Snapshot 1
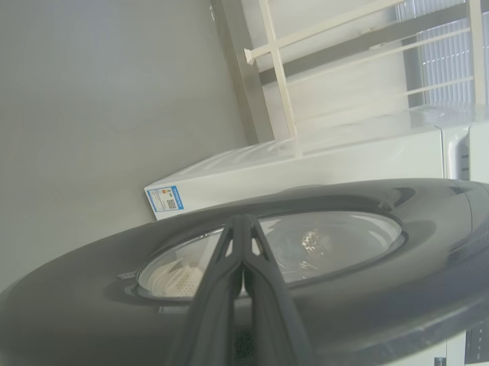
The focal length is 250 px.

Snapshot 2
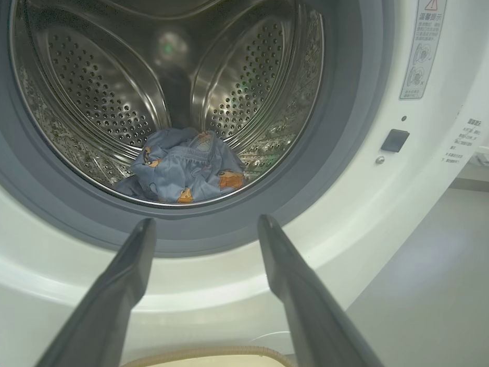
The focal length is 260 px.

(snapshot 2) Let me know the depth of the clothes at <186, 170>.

The camera is 33.5 cm from the clothes at <186, 170>.

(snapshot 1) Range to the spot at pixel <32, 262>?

43.9 cm, roughly.

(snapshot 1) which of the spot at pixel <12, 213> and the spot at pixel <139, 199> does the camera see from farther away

Probably the spot at pixel <139, 199>.

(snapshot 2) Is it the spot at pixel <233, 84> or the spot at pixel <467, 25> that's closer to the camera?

The spot at pixel <467, 25> is nearer the lens.

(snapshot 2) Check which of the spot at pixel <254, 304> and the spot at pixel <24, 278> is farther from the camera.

The spot at pixel <254, 304> sits farther back.

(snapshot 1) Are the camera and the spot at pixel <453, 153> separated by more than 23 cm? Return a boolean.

true

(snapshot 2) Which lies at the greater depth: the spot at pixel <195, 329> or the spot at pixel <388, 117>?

The spot at pixel <195, 329>.

